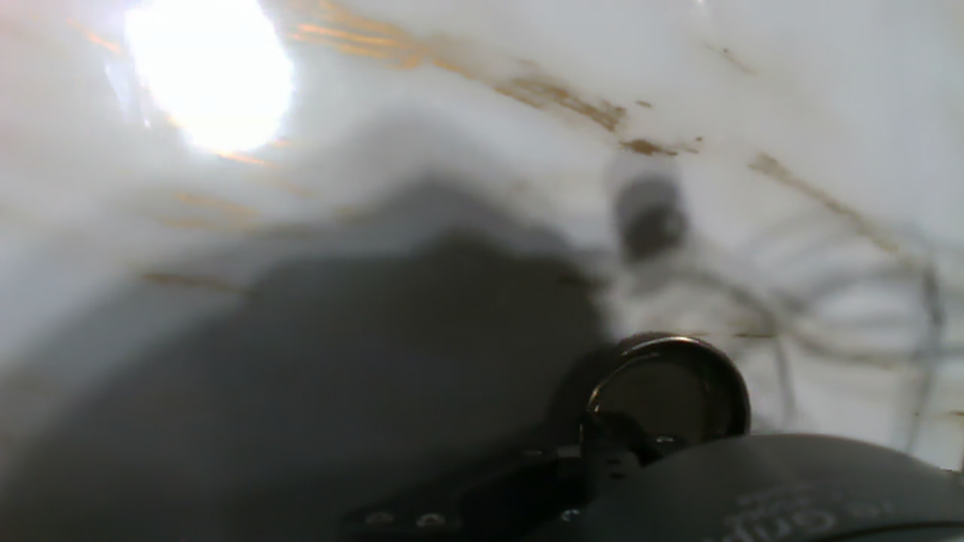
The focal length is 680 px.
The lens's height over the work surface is 19.1 cm.
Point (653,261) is 0.0 cm above the work surface.
